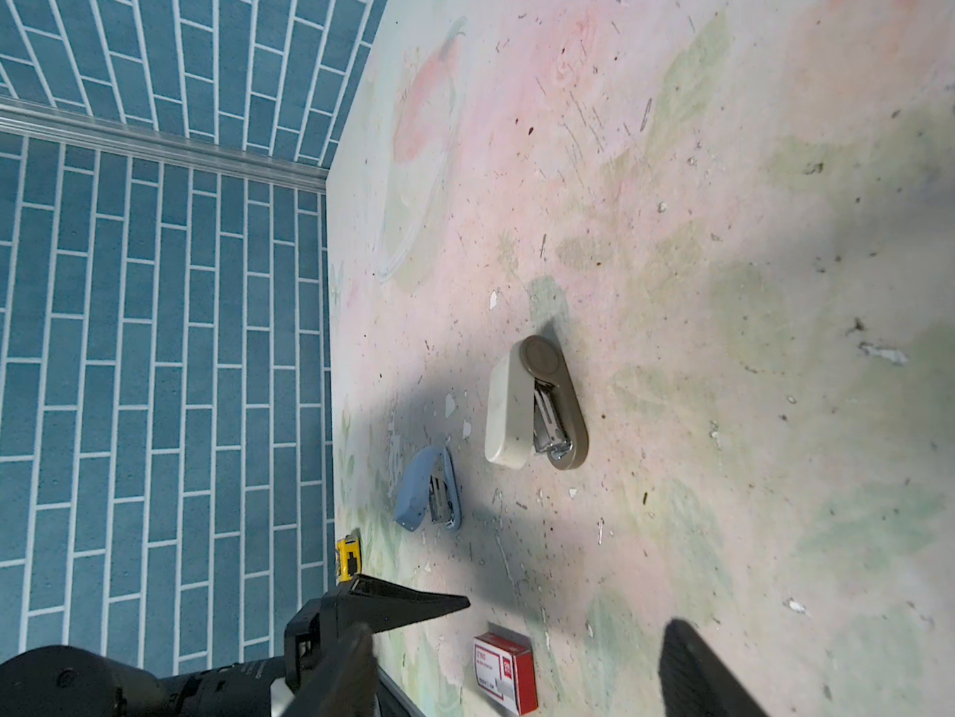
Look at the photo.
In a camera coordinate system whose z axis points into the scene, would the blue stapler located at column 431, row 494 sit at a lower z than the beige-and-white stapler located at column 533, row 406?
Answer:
No
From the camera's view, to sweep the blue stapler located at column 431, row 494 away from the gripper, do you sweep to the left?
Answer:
Yes
